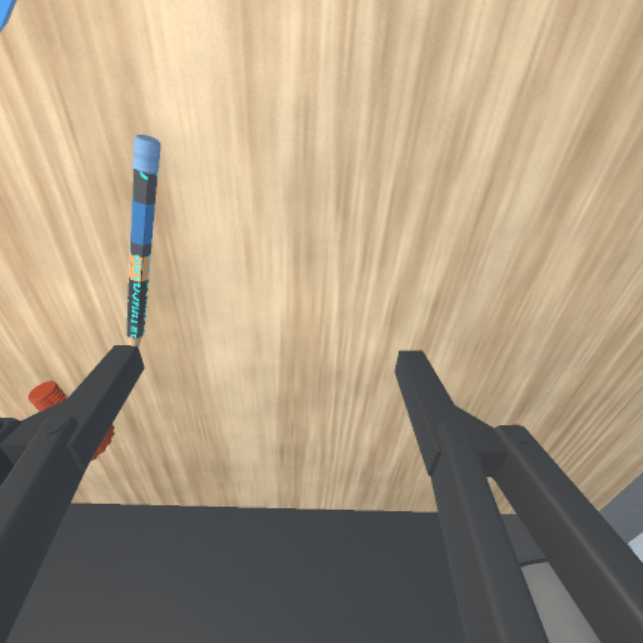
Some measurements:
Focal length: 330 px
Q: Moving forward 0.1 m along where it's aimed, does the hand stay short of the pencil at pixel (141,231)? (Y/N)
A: N
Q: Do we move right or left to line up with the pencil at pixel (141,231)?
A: Left
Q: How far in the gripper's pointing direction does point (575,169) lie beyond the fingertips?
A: Around 0.073 m
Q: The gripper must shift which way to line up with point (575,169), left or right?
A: Right
